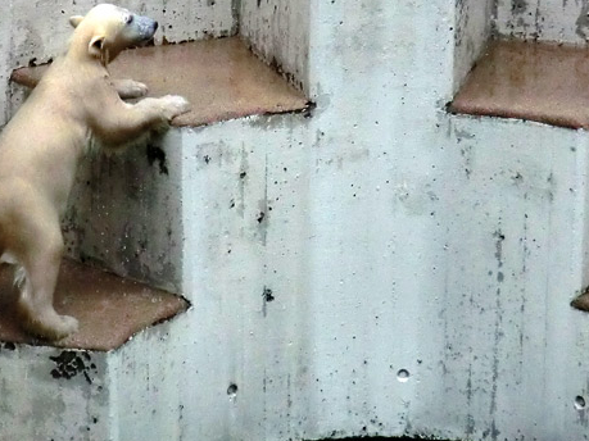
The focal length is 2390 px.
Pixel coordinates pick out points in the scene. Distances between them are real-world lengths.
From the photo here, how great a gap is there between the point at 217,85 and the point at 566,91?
137cm

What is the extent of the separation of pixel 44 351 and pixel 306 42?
160 cm

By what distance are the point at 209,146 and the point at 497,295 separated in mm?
1310

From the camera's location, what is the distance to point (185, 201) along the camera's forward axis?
901 cm

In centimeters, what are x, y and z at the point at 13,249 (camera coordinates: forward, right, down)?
(863, -101, 10)

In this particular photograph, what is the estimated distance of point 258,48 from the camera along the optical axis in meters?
9.75

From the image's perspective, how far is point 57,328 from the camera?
8658 mm

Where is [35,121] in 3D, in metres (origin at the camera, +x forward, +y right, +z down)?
(8.77, -0.94, -0.36)

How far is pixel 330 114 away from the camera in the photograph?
929 cm

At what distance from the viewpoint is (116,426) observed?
28.8ft

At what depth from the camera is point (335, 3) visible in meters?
9.16

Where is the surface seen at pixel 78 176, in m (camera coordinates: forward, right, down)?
(9.31, -0.83, -0.17)

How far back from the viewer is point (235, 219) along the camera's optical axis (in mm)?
9192

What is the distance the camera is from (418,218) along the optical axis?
9433 millimetres

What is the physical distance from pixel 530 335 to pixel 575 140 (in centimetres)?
83

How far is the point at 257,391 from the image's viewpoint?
9461 mm

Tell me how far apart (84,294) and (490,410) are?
169 centimetres

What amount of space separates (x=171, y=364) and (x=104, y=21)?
1.32 meters
